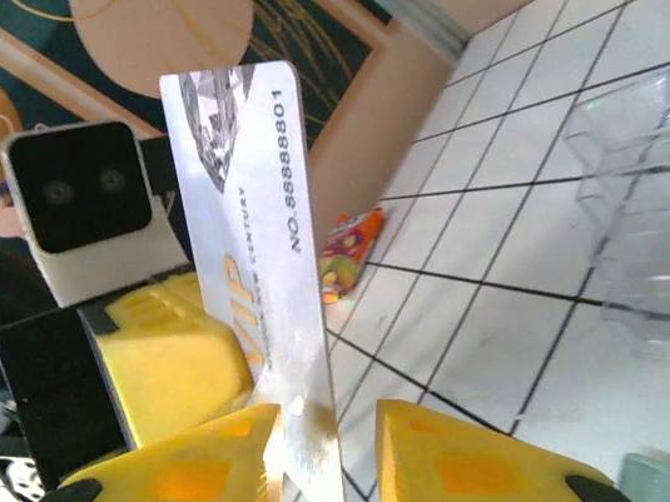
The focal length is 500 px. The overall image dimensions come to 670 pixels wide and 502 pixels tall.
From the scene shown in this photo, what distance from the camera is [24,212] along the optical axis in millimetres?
159

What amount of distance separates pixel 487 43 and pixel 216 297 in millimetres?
698

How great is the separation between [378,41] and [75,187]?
2.385 feet

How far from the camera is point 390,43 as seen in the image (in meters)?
0.81

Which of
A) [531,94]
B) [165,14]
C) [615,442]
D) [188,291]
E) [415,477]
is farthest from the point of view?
[165,14]

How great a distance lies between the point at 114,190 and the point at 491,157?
42.9 centimetres

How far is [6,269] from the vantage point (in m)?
0.23

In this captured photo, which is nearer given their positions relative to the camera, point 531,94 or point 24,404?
point 24,404

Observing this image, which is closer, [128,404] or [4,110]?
[128,404]

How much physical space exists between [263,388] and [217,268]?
0.03m

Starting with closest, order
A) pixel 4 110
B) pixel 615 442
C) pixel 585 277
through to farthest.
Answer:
pixel 615 442 → pixel 585 277 → pixel 4 110

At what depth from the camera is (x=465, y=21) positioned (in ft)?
2.60

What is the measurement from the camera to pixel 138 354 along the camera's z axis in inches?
4.54

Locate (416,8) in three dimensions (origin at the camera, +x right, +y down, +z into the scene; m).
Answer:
(0.130, -0.390, 0.790)

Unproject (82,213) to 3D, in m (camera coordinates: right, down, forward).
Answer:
(-0.088, -0.013, 0.169)

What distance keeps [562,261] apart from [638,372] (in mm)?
106

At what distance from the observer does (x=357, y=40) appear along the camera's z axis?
31.01 inches

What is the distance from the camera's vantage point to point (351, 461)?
1.437 feet

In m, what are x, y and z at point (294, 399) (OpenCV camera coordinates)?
(-0.008, 0.028, 0.094)

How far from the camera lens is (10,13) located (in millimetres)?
621

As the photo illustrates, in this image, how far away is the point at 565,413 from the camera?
29.2 centimetres

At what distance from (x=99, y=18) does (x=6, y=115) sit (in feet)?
0.59
